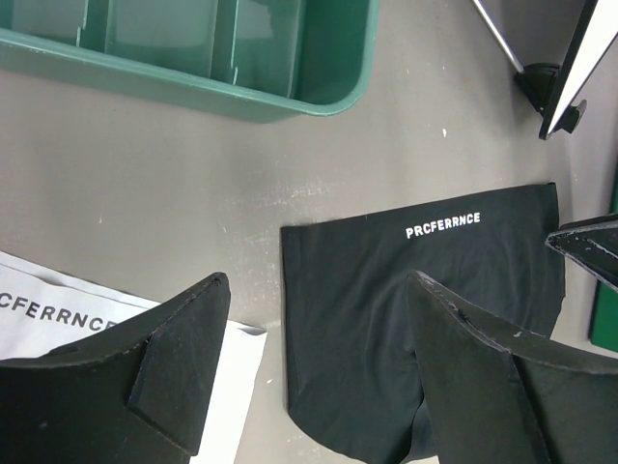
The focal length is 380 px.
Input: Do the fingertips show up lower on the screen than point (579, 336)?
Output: no
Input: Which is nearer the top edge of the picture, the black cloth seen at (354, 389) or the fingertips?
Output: the fingertips
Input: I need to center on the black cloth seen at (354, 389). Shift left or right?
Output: right
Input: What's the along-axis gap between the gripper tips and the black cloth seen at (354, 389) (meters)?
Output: roughly 0.017 meters
